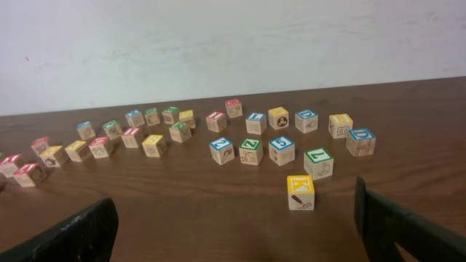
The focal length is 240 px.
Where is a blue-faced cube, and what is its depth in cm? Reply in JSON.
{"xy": [361, 137], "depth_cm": 34.9}
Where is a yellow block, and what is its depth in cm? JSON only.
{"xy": [300, 184], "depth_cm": 29.0}
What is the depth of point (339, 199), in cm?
29.8
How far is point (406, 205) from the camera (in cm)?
27.6
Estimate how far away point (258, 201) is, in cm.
31.4
